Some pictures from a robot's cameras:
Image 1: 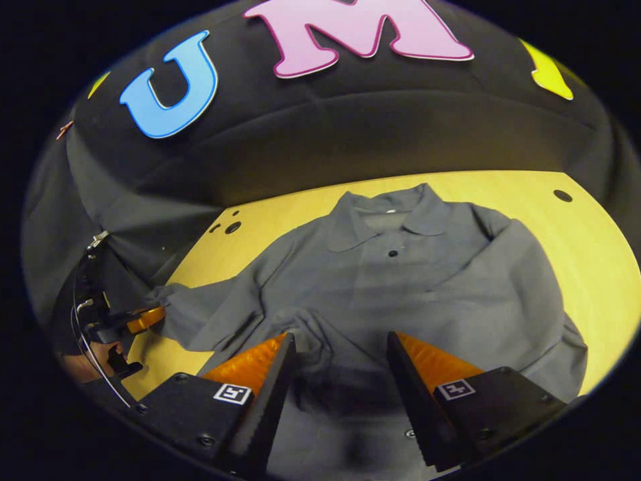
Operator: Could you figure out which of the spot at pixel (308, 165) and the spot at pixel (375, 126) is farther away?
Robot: The spot at pixel (308, 165).
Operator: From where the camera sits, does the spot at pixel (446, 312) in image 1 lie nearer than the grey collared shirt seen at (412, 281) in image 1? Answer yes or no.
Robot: Yes.
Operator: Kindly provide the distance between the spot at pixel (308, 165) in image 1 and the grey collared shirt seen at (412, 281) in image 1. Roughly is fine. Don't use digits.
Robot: Thirty-seven centimetres.
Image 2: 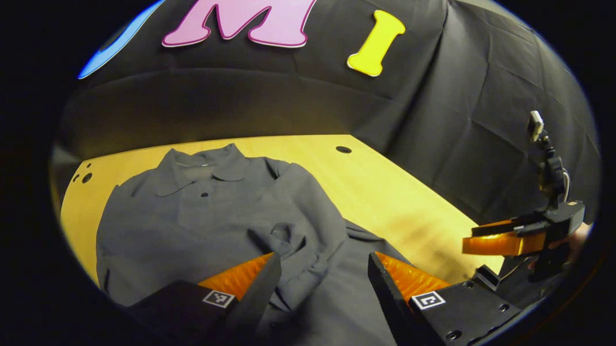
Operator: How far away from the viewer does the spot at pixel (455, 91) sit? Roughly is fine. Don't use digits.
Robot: Forty-three centimetres.
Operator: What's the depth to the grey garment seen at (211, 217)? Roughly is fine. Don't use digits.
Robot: Twenty-six centimetres.
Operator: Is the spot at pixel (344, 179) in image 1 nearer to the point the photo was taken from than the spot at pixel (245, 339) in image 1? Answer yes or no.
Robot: No.
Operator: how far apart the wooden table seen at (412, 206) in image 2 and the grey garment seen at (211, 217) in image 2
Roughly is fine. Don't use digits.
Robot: Forty-one centimetres.
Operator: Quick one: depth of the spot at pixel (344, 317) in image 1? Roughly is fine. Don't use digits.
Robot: Twenty-four centimetres.
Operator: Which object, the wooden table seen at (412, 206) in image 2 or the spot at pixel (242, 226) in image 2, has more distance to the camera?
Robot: The wooden table seen at (412, 206) in image 2.
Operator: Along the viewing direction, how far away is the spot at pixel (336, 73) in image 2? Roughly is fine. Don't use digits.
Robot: Forty-five centimetres.
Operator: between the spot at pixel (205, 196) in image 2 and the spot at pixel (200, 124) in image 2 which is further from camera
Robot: The spot at pixel (200, 124) in image 2.
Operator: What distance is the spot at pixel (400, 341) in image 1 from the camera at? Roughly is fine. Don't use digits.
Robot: Twelve centimetres.
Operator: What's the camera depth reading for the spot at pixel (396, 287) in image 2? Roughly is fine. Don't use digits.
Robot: Seven centimetres.
